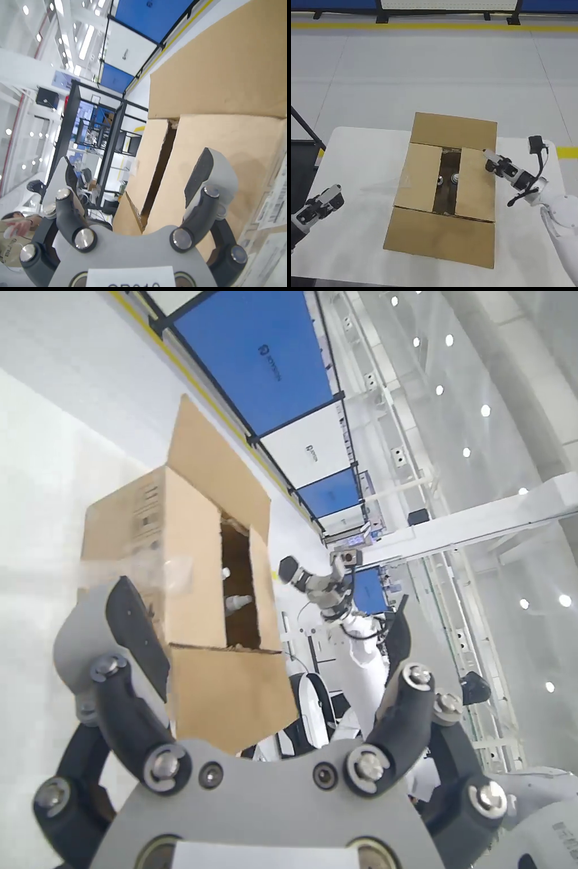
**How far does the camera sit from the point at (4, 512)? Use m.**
0.28 metres

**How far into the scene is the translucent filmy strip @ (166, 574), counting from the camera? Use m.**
0.29 metres

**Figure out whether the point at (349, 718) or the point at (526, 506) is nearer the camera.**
the point at (349, 718)

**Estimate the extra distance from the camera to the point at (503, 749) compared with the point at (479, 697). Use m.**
5.62 metres

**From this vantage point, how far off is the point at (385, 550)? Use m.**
7.77 metres

